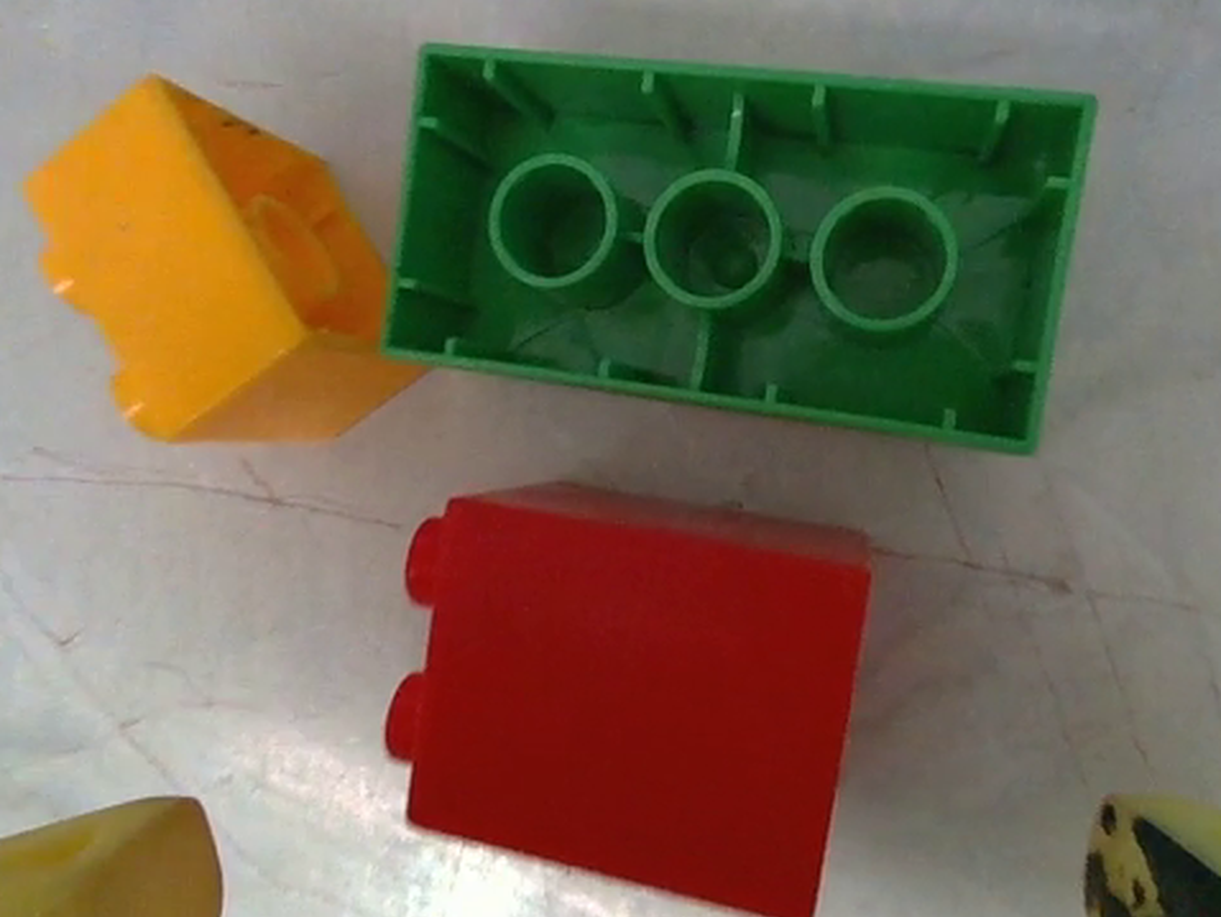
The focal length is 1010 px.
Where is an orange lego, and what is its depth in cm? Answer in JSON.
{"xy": [226, 295], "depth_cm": 9.5}
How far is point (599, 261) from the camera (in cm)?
9.8
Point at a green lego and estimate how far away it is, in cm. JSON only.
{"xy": [736, 243], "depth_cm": 11.0}
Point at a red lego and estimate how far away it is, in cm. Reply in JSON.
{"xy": [634, 698], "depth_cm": 8.8}
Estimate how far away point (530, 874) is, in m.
0.124
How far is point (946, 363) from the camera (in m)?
0.109
